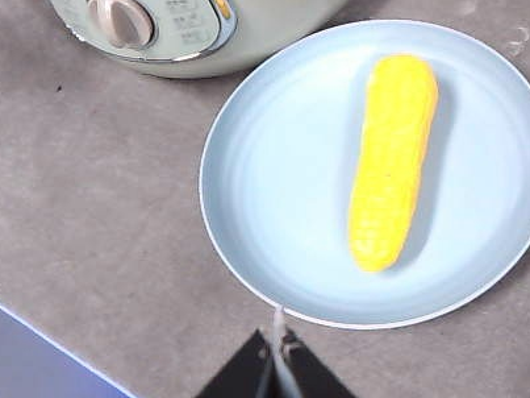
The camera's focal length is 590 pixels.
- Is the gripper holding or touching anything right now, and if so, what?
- no, nothing
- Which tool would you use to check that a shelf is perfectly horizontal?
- a spirit level
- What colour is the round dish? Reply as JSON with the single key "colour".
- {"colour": "light blue"}
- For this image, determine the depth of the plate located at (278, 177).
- Around 369 millimeters.
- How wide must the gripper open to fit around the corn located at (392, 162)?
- I'd say 35 millimeters.
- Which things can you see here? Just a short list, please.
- corn, plate, appliance with a dial, gripper tip
